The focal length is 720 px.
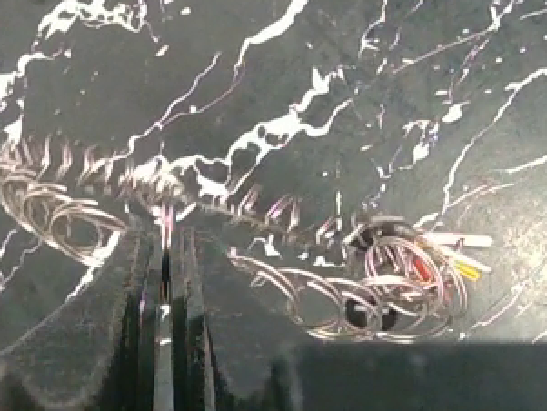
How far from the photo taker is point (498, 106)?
1.060 ft

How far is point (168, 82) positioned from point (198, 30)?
0.103 ft

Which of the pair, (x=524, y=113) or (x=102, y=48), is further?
(x=102, y=48)

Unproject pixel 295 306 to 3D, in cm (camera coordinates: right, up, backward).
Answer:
(0.9, -4.6, -33.5)

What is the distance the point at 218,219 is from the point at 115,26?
0.121 m

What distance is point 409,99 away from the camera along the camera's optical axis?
332 millimetres

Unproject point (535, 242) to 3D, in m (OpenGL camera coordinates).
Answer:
(0.108, -0.015, -0.313)

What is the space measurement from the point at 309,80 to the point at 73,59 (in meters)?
0.132

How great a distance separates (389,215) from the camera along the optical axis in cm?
32.8

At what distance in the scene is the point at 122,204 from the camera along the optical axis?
0.361 m

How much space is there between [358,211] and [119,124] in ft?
0.431

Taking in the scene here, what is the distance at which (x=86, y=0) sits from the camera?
380 mm

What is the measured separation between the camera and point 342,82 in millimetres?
341

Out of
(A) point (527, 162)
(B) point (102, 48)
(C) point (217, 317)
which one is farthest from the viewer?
(B) point (102, 48)

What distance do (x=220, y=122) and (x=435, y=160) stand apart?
0.103 m

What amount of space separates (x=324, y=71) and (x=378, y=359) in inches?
12.26

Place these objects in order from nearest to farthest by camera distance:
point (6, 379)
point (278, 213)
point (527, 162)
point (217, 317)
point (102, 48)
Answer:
point (6, 379) → point (217, 317) → point (527, 162) → point (278, 213) → point (102, 48)

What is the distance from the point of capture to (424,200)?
32.6 centimetres

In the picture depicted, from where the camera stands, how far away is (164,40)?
36.5 cm

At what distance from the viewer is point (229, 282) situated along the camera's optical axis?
0.358 feet

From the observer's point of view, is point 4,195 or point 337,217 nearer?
point 337,217

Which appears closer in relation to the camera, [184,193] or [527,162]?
[527,162]

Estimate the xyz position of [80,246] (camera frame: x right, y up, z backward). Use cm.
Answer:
(-10.0, -2.1, -36.4)
